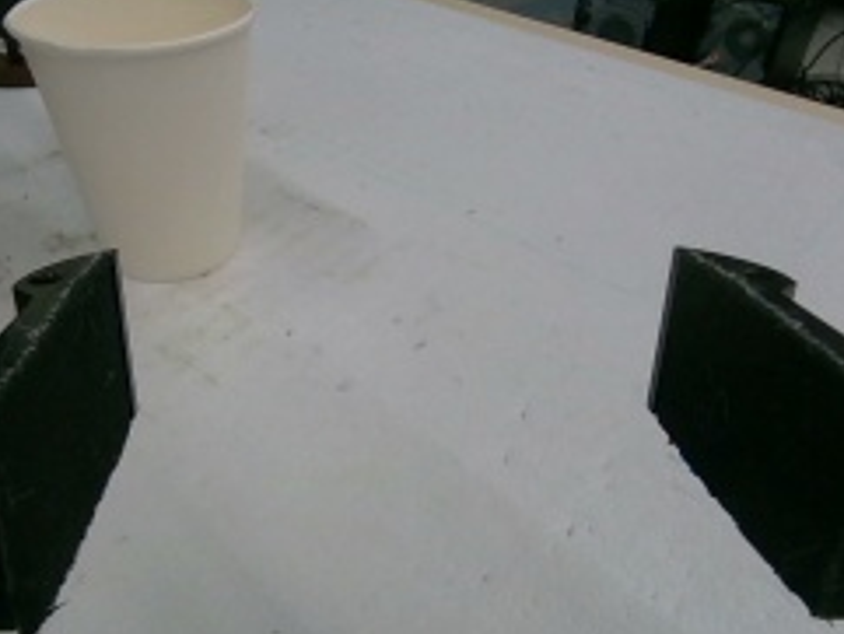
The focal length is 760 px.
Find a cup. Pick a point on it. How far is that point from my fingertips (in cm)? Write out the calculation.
Where the fingertips would meet: pixel (392, 383), depth ≈ 11.2 cm
Cup: pixel (138, 117), depth ≈ 23.2 cm
Forward = object depth - fingertip depth = 23.2 - 11.2 = 12.0 cm
Right of the fingertips ≈ -6.8 cm
Down from the fingertips ≈ -7.4 cm
Distance = √(forward² + right² + down²) = √(12.0² + (-6.8)² + (-7.4)²) = 15.7 cm
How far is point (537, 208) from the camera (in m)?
0.320
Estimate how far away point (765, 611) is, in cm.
18.4
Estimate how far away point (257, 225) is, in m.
0.310
